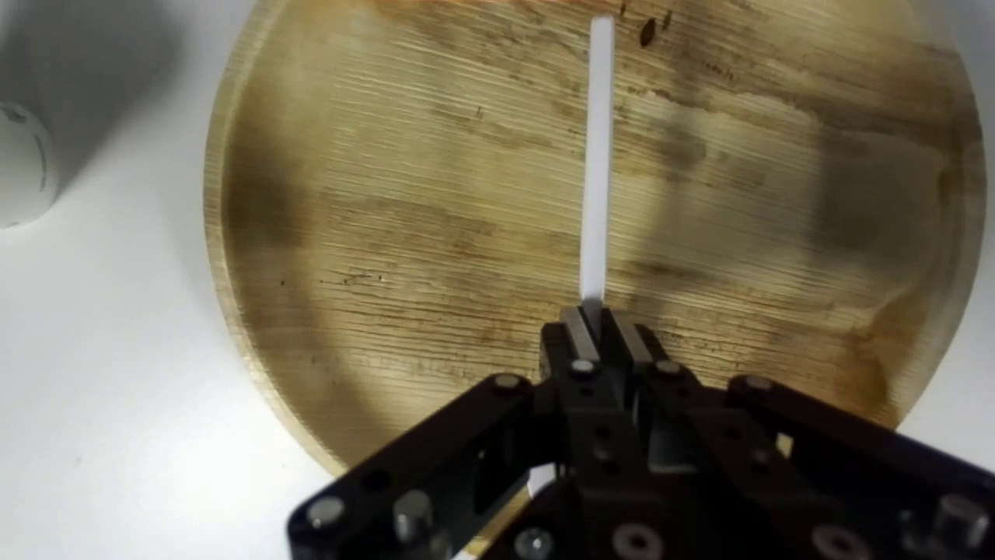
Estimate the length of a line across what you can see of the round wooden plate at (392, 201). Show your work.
Physical span ≈ 25.2 cm
Edge pixels: (208, 236), (979, 236)
Apparent span = 979 - 208 = 771 px
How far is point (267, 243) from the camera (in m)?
0.20
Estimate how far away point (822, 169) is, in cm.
18.7
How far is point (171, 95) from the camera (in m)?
0.22
